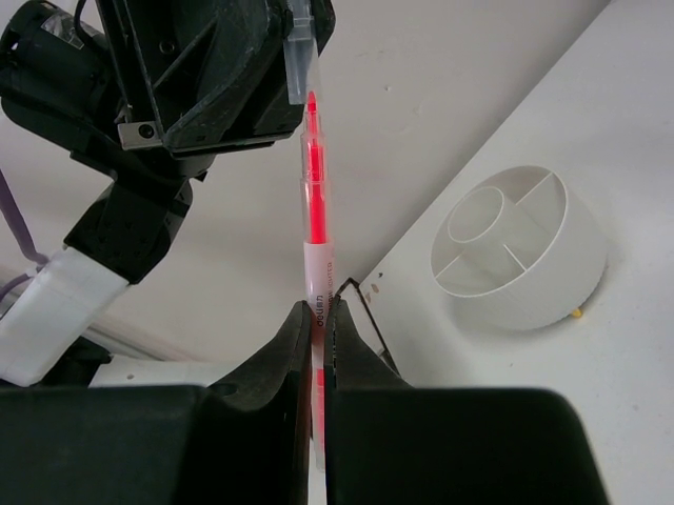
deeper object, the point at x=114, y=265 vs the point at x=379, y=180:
the point at x=379, y=180
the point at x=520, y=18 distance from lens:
24 inches
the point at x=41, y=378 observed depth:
14 inches
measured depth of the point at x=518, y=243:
14 inches
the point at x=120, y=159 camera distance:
10 inches
